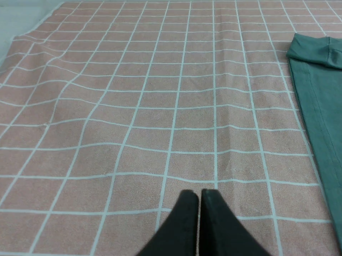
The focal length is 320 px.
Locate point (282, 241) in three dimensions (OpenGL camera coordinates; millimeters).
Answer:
(86, -88, -243)

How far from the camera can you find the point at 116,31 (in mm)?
594

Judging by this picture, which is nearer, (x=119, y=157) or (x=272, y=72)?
(x=119, y=157)

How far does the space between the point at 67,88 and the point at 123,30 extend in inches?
8.39

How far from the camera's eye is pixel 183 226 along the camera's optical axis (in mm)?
87

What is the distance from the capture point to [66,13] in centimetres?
68.1

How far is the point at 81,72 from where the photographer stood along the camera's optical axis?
0.475 meters

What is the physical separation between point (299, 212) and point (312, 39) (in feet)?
1.089

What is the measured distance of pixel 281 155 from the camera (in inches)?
12.46

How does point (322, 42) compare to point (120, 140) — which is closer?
point (120, 140)

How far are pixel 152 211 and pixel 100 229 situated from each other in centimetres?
4.4

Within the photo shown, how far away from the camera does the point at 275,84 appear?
42.3cm

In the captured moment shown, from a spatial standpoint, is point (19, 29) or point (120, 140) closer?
point (120, 140)

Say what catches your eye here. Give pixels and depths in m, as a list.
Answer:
- straight hem [319,142]: 0.328 m

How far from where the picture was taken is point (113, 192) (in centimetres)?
29.2

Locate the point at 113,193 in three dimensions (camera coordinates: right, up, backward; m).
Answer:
(-0.051, -0.059, -0.291)

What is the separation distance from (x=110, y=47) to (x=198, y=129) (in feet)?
0.851

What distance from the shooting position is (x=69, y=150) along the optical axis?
34.0 centimetres
